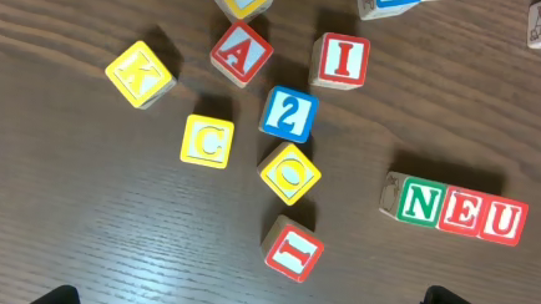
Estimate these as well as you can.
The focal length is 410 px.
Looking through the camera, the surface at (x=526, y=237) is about 0.316 m away.
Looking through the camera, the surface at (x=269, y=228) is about 0.290 m away.
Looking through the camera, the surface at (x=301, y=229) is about 0.263 m away.
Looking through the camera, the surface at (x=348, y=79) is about 0.260 m away.
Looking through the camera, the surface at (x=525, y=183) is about 0.313 m away.
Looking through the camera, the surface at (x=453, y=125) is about 0.303 m away.
